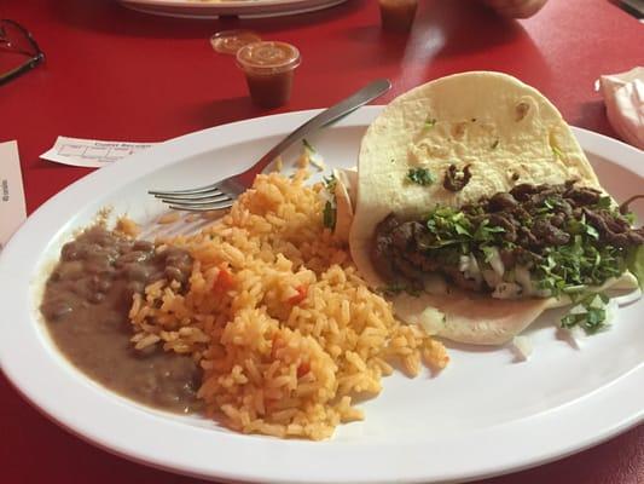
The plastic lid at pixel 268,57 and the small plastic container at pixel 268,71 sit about 0.7 in from each other.
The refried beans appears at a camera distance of 22.0 in.
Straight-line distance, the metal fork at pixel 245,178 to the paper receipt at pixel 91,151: 4.9 in.
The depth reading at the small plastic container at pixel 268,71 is 29.6 in.
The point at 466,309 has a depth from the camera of 22.4 in.
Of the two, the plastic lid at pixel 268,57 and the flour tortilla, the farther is the plastic lid.
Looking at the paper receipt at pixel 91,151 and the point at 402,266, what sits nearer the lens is the point at 402,266.
